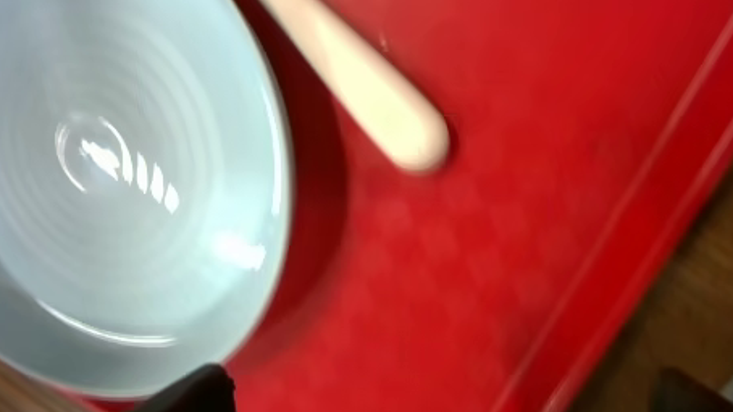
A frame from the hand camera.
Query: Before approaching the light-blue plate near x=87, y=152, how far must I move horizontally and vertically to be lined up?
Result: 137 millimetres left, then 3 millimetres up
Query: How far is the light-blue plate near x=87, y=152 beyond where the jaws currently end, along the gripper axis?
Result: 119 millimetres
